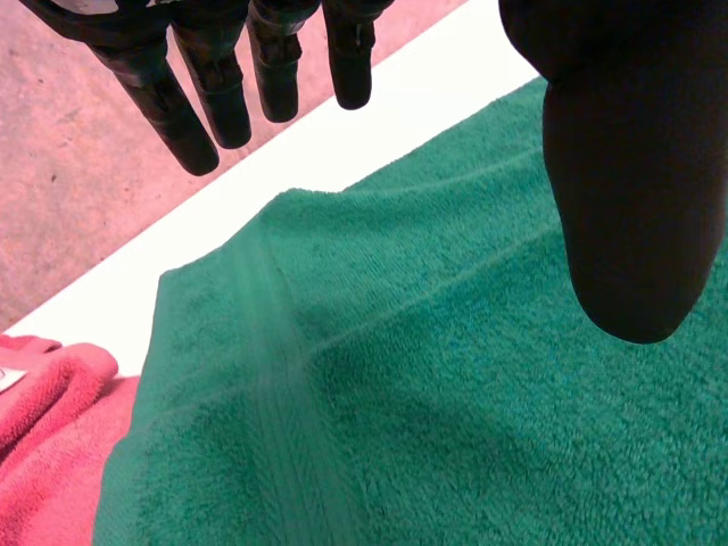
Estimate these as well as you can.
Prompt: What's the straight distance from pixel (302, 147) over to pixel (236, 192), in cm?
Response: Straight line: 10.0cm.

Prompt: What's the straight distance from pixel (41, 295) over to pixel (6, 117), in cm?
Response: Straight line: 18.6cm.

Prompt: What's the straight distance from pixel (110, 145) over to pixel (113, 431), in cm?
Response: Straight line: 38.9cm.

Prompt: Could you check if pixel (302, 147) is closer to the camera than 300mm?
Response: Nope.

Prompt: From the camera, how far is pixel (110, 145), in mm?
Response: Depth: 505mm.

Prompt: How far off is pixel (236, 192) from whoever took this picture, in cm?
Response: Estimated at 51.8cm.

